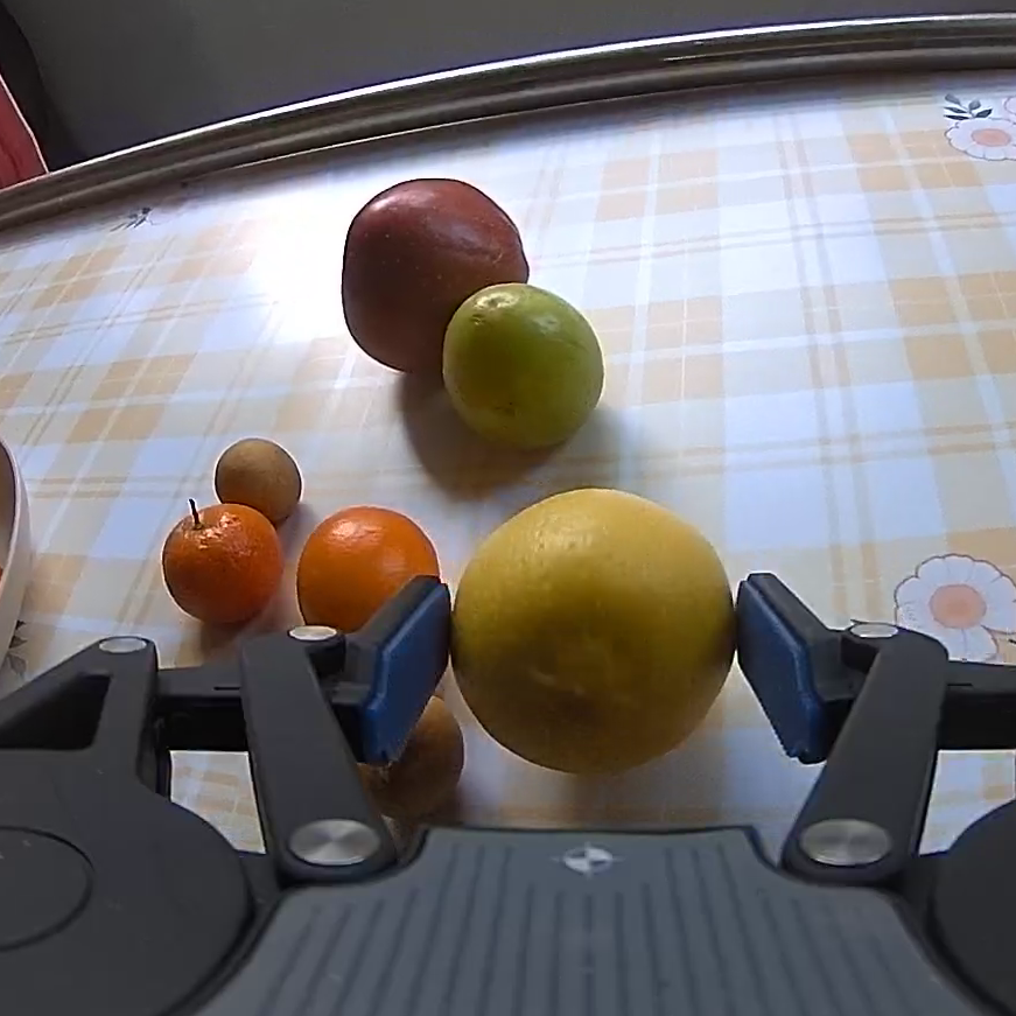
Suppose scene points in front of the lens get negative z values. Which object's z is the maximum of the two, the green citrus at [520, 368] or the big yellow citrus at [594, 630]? the big yellow citrus
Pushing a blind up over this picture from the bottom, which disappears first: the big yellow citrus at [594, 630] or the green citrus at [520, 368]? the big yellow citrus
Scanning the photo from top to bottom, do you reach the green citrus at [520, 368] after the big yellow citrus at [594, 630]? no
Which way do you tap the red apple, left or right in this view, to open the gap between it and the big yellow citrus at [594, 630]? left
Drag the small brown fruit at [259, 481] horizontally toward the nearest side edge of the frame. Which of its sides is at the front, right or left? left
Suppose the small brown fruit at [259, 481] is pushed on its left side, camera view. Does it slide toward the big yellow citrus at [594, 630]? yes
